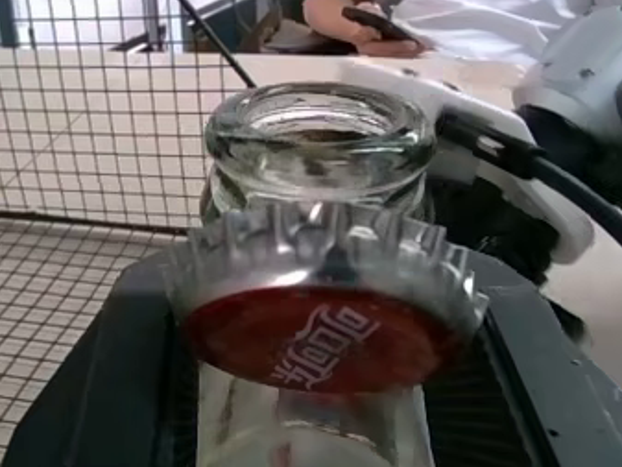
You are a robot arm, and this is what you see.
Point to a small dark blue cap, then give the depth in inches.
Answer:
Not in the image
What is the distance between the camera and point <76, 370>?
Answer:
About 2.6 in
Is a red cap in the frame? Yes or no?
Answer:
Yes
